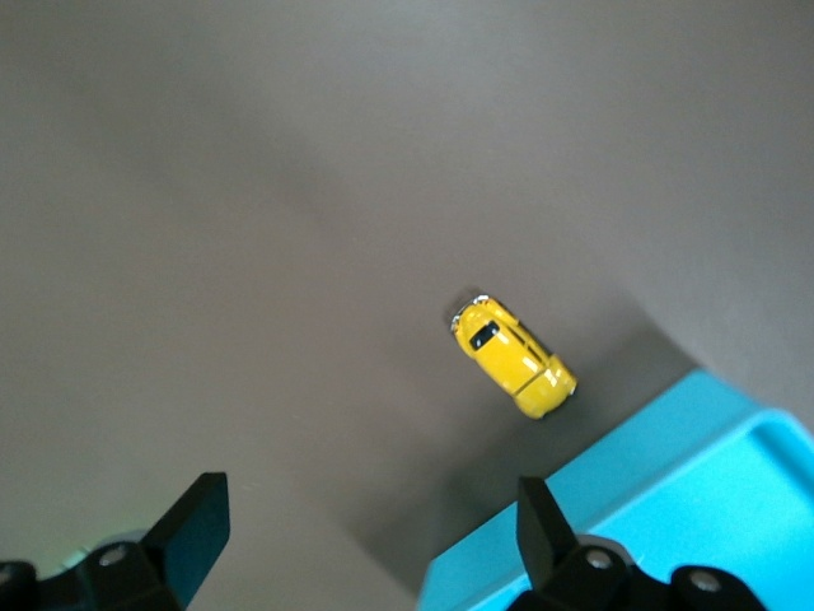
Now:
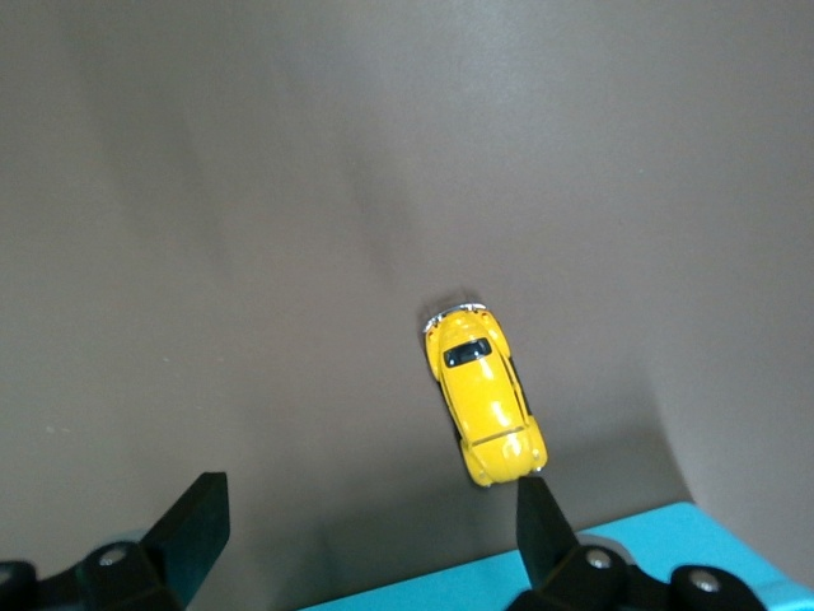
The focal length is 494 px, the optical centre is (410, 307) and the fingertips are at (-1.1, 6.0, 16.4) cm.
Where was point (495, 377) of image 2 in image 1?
[511, 342]
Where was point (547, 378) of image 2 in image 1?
[553, 323]
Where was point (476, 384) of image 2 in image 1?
[500, 353]
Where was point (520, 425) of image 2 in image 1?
[543, 368]
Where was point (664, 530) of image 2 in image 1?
[684, 401]
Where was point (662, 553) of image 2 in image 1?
[685, 424]
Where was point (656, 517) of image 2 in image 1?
[677, 391]
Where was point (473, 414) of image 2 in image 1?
[508, 373]
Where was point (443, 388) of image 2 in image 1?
[480, 365]
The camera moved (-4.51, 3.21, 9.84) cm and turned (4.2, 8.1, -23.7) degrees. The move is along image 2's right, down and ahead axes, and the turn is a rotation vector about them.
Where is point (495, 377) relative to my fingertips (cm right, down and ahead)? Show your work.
Match in image 1: (511, 342)
Lens distortion: small
With the camera's turn undone = (511, 342) rotated by (-4.2, -8.1, 23.7) degrees = (413, 400)
Shift in x = 413 − 495 = -82 px
Pixels from centre = 413 − 410 = 3 px
Depth = (focal length × move right − pixels from centre × move ahead) / shift = (494 × (-4.51) − 3 × 9.84) / (-82) = (-2227.94 − 29.52) / (-82) = -2257.46 / (-82) = 27.5 cm
Right of the camera = (x − centre x) × depth / focal length = (495 − 410) × 27.5 / 494 = 4.7 cm
Down from the camera = (y − centre y) × depth / focal length = (377 − 307) × 27.5 / 494 = 3.9 cm
From the fingertips = (right, down, depth) − fingertips = (4.7, 3.9, 27.5) − (-1.1, 6.0, 16.4) = (5.8, -2.1, 11.1) cm
Is that point where the fingertips would close? no
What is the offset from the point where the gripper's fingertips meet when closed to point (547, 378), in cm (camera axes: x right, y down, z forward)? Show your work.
Match in image 1: (553, 323)
Lens distortion: small
With the camera's turn undone = (553, 323) rotated by (-4.2, -8.1, 23.7) degrees = (457, 399)
Shift in x = 457 − 547 = -90 px
Pixels from centre = 457 − 410 = 47 px
Depth = (focal length × move right − pixels from centre × move ahead) / shift = (494 × (-4.51) − 47 × 9.84) / (-90) = (-2227.94 − 462.48) / (-90) = -2690.42 / (-90) = 29.9 cm
Right of the camera = (x − centre x) × depth / focal length = (547 − 410) × 29.9 / 494 = 8.3 cm
Down from the camera = (y − centre y) × depth / focal length = (378 − 307) × 29.9 / 494 = 4.3 cm
From the fingertips = (right, down, depth) − fingertips = (8.3, 4.3, 29.9) − (-1.1, 6.0, 16.4) = (9.4, -1.7, 13.5) cm
Is that point where the fingertips would close? no
